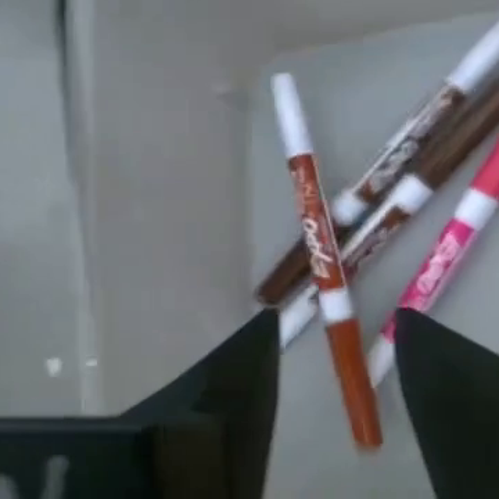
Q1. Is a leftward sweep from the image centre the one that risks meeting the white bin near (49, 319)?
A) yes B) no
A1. A

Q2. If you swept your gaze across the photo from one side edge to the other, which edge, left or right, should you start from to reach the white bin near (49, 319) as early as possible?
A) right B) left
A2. B

